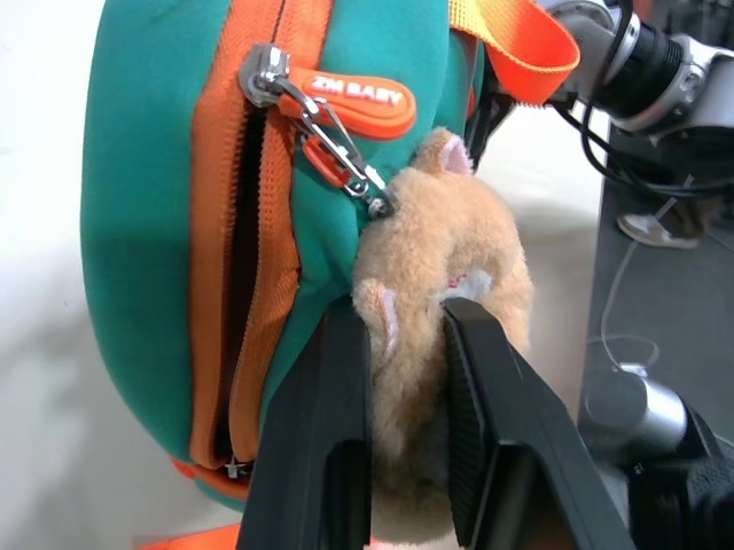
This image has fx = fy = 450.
Compare the depth of point <49, 350> and the tan plush cat at <440, 264>; which is closer to the camera?
[A] the tan plush cat at <440, 264>
[B] point <49, 350>
Answer: [A]
How far is point <485, 435> from where the picture was taken?
[A] 6 cm
[B] 3 cm
Answer: [A]
Compute the depth of point <406, 422> in camera coordinates.
[A] 15 cm
[B] 8 cm
[C] 60 cm
[D] 30 cm
Answer: [B]
For point <36, 453> and point <463, 334>, how much farther from the camera is the first?
[A] 2 cm
[B] 16 cm
[C] 8 cm
[D] 4 cm
Answer: [B]
Quick one: depth of point <286, 23>?
[A] 8 cm
[B] 4 cm
[C] 2 cm
Answer: [A]
Check whether the distance from the camera to point <130, 188> is below 4 cm.
[A] No
[B] Yes
Answer: [A]
I need the actual distance from point <406, 422> to the tan plush cat at <440, 264>, not the on-screen one.
[A] 24 cm
[B] 3 cm
[C] 12 cm
[D] 6 cm
Answer: [B]
